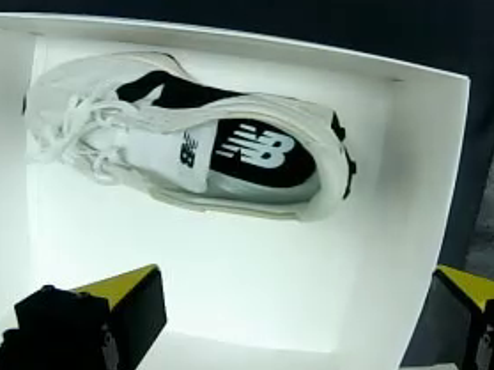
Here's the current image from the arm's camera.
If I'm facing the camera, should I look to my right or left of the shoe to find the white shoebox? left
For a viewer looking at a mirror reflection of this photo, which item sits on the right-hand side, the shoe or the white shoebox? the shoe
